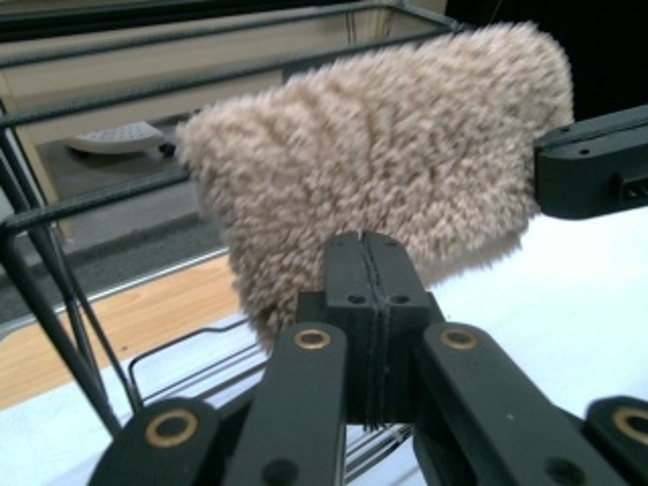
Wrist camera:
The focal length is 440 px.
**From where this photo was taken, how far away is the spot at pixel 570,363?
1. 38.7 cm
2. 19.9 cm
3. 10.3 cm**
1

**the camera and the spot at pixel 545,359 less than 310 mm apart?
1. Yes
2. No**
2

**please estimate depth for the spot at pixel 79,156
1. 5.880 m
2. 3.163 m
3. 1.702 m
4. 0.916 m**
3

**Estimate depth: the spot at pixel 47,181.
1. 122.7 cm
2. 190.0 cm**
1

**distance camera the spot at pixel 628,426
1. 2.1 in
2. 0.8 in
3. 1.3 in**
1

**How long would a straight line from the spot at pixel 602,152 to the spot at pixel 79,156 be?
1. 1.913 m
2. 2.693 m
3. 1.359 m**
1

